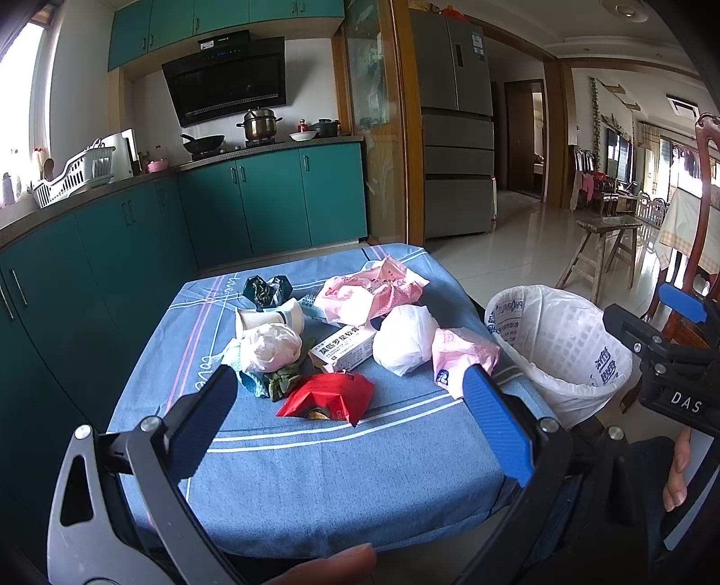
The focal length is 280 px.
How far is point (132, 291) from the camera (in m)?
0.881
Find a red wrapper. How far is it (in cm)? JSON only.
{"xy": [329, 398], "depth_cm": 24.2}
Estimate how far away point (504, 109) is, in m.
3.442
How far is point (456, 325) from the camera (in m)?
0.369
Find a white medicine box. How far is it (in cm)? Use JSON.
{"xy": [344, 353], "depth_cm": 30.3}
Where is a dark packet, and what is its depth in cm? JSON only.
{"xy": [266, 290], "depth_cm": 42.5}
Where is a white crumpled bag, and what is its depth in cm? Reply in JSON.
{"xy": [405, 344], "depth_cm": 27.0}
